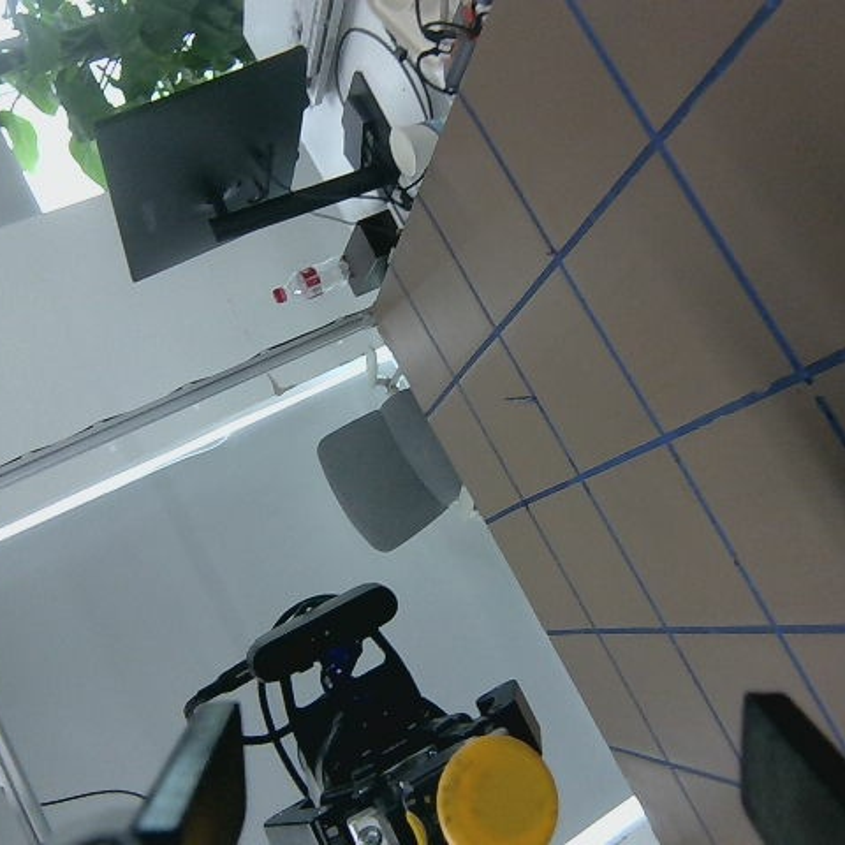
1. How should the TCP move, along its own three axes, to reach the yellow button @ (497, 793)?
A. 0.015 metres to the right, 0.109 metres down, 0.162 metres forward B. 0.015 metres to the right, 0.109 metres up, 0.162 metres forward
A.
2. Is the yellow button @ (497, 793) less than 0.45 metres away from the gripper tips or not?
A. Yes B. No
A.
